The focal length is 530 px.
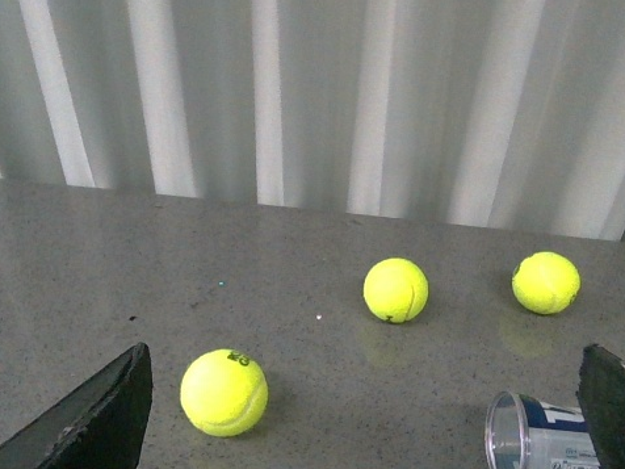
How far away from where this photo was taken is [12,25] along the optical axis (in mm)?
702

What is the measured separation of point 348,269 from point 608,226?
386 millimetres

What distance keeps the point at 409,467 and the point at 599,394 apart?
0.342 meters

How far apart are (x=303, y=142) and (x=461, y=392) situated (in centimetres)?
39.8

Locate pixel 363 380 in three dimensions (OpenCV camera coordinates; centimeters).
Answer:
(4.7, 13.4, 47.8)

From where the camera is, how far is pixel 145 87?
70.8cm

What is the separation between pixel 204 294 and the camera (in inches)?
22.82

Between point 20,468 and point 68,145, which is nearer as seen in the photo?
point 20,468

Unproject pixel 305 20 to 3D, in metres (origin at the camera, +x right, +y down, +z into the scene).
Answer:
(-0.009, -0.259, 0.644)

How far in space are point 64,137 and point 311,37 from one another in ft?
1.270

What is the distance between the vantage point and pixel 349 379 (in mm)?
478

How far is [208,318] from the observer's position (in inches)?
21.37

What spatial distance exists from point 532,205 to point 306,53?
37.8 cm

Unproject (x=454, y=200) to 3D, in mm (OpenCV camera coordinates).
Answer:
(200, -48, 739)

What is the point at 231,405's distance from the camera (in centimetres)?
38.7

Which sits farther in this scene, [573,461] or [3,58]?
[3,58]

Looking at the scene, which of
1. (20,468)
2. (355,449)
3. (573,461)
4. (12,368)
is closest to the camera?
(20,468)

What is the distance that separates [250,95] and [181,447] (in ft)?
1.523

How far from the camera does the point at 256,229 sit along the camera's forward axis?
0.719 meters

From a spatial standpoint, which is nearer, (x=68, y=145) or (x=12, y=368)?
(x=12, y=368)

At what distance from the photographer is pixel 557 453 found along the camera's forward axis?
0.347 metres

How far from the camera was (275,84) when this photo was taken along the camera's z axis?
67.8 cm

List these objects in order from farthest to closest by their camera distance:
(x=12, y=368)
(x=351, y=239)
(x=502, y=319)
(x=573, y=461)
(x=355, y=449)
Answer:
(x=351, y=239)
(x=502, y=319)
(x=12, y=368)
(x=355, y=449)
(x=573, y=461)
